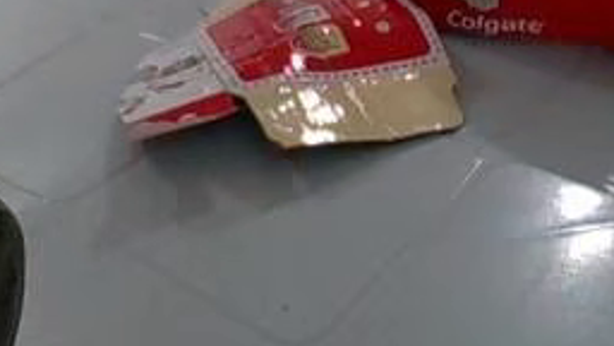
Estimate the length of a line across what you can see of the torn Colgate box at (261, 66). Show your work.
Actual size ≈ 12.0 cm
Edge pixels: (137, 74), (444, 55)
Apparent size = √((444 - 137)² + (74 - 55)²) = 308 px
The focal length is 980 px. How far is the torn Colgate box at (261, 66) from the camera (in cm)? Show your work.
Distance from the camera = focal length × actual size / apparent size = 980 × 12.0 / 308 = 38.2 cm
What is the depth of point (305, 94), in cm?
33.0
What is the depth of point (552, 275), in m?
0.25
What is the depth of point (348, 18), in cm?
37.0
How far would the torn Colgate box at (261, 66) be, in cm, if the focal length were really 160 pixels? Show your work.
Distance from the camera = focal length × actual size / apparent size = 160 × 12.0 / 308 = 6.2 cm
